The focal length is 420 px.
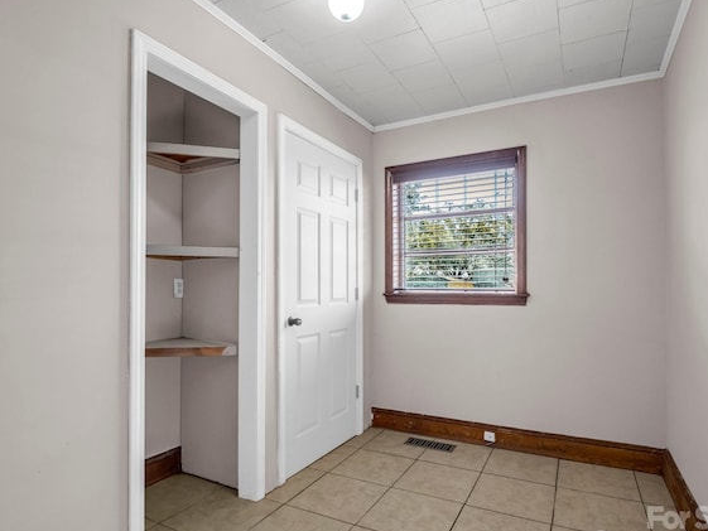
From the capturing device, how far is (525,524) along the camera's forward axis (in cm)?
209

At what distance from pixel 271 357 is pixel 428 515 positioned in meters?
1.23

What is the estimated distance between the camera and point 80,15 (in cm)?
165

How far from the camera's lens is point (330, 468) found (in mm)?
2802

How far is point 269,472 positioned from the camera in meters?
2.50

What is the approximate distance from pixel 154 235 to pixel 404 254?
1.92 meters

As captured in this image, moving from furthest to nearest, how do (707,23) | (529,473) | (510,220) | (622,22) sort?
(510,220) → (529,473) → (622,22) → (707,23)

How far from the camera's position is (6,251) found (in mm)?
1421

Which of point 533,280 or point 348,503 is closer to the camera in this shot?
point 348,503

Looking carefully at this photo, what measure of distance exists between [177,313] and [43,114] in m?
1.55

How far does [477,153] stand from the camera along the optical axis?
3.29m

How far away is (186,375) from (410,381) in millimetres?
1730

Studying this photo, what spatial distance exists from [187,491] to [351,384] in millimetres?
1354

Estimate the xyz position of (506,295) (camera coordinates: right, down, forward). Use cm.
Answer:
(114, 23, 310)

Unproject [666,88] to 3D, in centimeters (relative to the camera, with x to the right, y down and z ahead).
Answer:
(197, -111, 260)

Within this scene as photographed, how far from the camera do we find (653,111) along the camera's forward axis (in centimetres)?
272

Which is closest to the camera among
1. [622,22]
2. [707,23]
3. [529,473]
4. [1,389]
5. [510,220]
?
[1,389]

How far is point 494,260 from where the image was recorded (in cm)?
324

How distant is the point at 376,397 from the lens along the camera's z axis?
11.9 feet

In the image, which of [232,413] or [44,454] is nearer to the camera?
[44,454]

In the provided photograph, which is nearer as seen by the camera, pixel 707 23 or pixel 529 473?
pixel 707 23

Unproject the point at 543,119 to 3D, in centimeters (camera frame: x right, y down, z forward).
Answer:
(139, -107, 307)

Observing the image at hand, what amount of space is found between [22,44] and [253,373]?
173 cm
